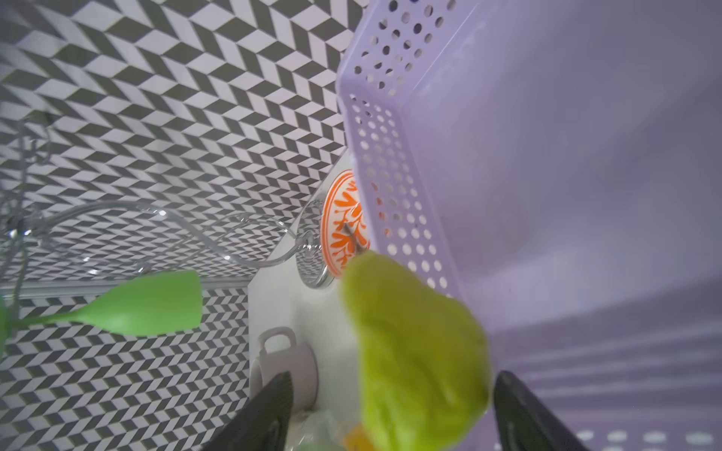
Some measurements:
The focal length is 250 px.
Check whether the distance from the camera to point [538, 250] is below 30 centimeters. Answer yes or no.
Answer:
yes
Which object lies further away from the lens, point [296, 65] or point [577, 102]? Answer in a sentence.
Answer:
That's point [296, 65].
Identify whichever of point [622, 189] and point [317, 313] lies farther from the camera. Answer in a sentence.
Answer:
Point [317, 313] is farther.
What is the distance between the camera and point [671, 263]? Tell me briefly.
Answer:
Somewhere near 12.5 centimeters.
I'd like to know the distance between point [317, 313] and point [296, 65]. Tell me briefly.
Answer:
Straight line: 33.4 centimeters.
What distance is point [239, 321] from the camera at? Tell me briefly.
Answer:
79.9 centimeters or so.
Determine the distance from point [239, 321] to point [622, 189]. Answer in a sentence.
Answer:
It's about 91.4 centimeters.
